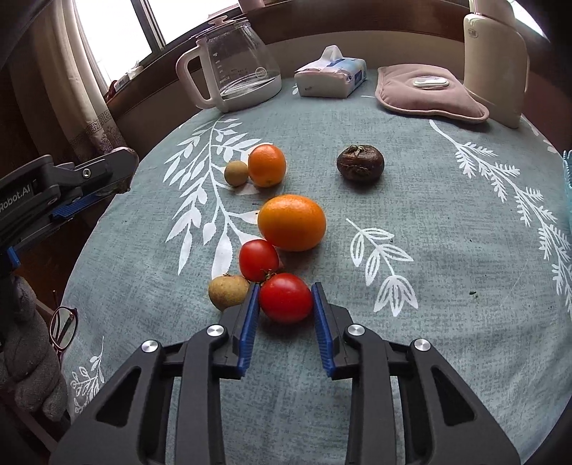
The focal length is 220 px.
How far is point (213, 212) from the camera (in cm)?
20.1
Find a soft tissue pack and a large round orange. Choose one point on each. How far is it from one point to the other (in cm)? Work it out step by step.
Soft tissue pack: pixel (330, 77), depth ≈ 27.3 cm
Large round orange: pixel (291, 222), depth ≈ 13.1 cm
Offset across the image ≈ 24.8 cm
Depth offset = 27.3 − 13.1 = 14.2 cm
Distance = √(offset across the image² + depth offset²) = √(24.8² + 14.2²) = 28.6 cm
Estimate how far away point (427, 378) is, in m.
0.046
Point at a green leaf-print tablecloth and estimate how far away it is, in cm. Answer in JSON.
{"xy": [447, 222], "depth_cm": 12.8}
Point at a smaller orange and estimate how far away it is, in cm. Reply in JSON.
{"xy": [267, 165], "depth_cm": 18.1}
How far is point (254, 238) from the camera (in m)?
0.169
